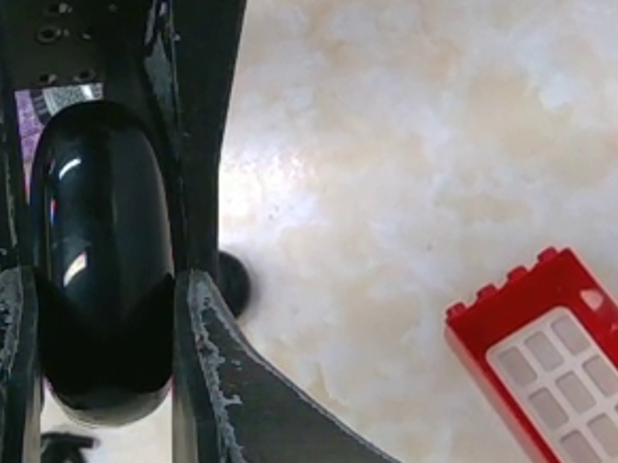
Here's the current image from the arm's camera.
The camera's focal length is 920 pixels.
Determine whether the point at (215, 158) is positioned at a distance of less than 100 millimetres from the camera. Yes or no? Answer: no
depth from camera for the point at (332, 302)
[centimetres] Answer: approximately 47.1 centimetres
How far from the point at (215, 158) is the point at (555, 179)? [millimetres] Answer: approximately 340 millimetres
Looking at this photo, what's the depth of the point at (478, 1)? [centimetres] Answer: approximately 51.4 centimetres
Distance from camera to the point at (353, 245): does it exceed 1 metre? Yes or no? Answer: no
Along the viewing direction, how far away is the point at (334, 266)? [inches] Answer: approximately 18.8 inches
